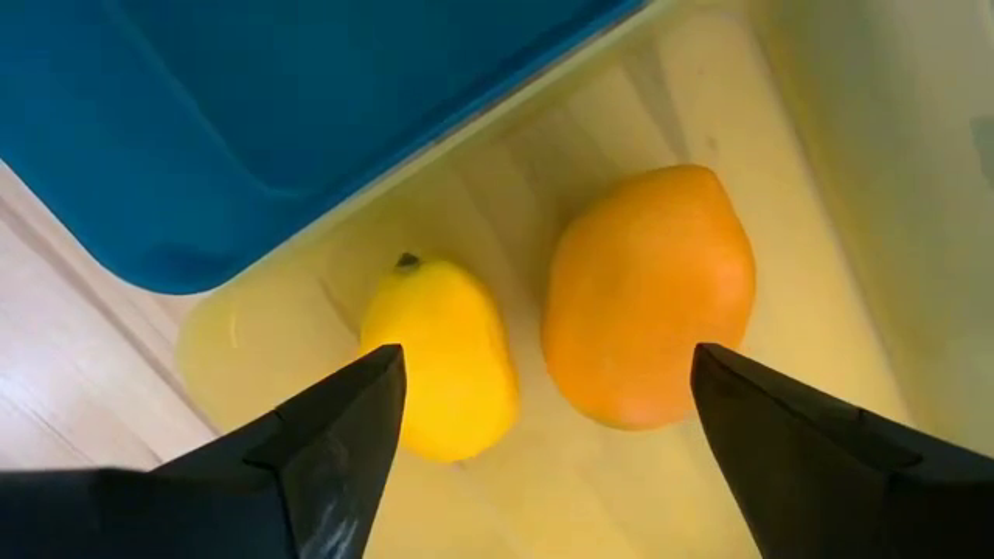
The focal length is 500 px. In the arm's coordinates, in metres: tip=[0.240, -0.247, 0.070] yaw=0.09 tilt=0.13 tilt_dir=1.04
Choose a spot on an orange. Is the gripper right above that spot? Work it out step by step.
Orange: at (649, 295)
Spot straight below the gripper: (537, 329)
Error right in the picture ~ 0.026 m
Error up in the picture ~ 0.013 m
Picture right, in the arm's axes = (cos(yaw), sin(yaw)) = (cos(0.09), sin(0.09)) = (0.996, 0.090)
Picture up, in the arm's axes = (-sin(yaw), cos(yaw)) = (-0.090, 0.996)
Move = error right * picture right + error up * picture up = 0.026 * (0.996, 0.090) + 0.013 * (-0.090, 0.996) = (0.025, 0.015) m
Goal = tip + move = (0.240, -0.247) + (0.025, 0.015) = (0.265, -0.232) m
Length of the move = sqrt(0.025**2 + 0.015**2) = 0.029 m
Lined up (within 0.02 m)? 0.029 >= 0.02, so no
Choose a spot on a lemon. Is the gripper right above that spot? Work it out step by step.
Lemon: at (440, 357)
Spot straight below the gripper: (537, 329)
Error right in the picture ~ -0.026 m
Error up in the picture ~ -0.009 m
Picture right, in the arm's axes = (cos(yaw), sin(yaw)) = (cos(0.09), sin(0.09)) = (0.996, 0.090)
Picture up, in the arm's axes = (-sin(yaw), cos(yaw)) = (-0.090, 0.996)
Move = error right * picture right + error up * picture up = -0.026 * (0.996, 0.090) + (-0.009) * (-0.090, 0.996) = (-0.025, -0.011) m
Goal = tip + move = (0.240, -0.247) + (-0.025, -0.011) = (0.215, -0.258) m
Length of the move = sqrt((-0.025)**2 + (-0.011)**2) = 0.027 m
Lined up (within 0.02 m)? 0.027 >= 0.02, so no
